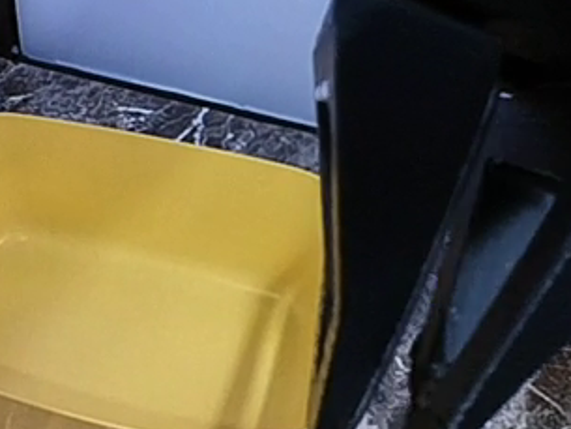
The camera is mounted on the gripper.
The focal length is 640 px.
From where the picture was taken, pixel (525, 321) is about 88 millimetres away.
The depth offset of pixel (17, 70) relative to pixel (468, 272) is 575 millimetres.
The estimated distance from pixel (190, 340) to pixel (158, 190) is 110 millimetres.
The camera sees pixel (244, 118) at a depth of 665 millimetres.
Pixel (158, 190) appears at a camera distance of 461 millimetres.
The estimated depth of pixel (190, 340) from the camera is 460 millimetres.
